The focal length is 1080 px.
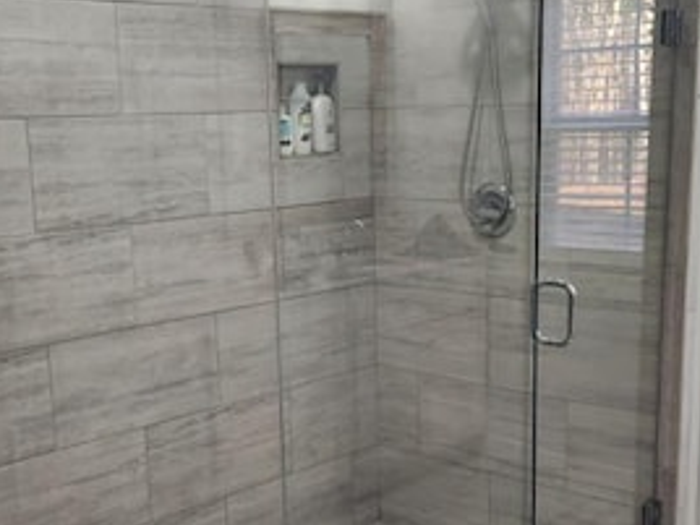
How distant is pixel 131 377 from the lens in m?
3.17

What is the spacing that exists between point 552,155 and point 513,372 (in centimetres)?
68

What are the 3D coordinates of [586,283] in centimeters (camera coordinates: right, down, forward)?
(72, 7, 332)

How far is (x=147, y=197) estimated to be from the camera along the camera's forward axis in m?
3.15

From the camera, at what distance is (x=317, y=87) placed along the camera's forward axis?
348 cm

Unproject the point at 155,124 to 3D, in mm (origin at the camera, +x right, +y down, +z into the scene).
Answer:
(-561, -394, 3143)

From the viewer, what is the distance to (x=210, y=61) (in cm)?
326

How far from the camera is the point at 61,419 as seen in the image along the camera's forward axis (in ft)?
9.83

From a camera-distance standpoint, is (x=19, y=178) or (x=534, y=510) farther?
(x=534, y=510)

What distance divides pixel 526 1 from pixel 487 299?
2.95ft

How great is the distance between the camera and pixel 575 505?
3.39m

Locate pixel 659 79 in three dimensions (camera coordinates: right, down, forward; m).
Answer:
(0.91, -0.53, 3.27)

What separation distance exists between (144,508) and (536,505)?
1.22 meters

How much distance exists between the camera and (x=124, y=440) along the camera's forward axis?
317 cm

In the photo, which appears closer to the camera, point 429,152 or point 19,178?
point 19,178

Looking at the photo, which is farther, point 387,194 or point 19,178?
point 387,194

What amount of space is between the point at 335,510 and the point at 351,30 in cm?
159

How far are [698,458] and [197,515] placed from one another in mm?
1599

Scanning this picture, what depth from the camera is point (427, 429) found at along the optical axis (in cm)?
366

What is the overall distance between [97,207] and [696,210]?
174 centimetres

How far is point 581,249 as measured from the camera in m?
3.31
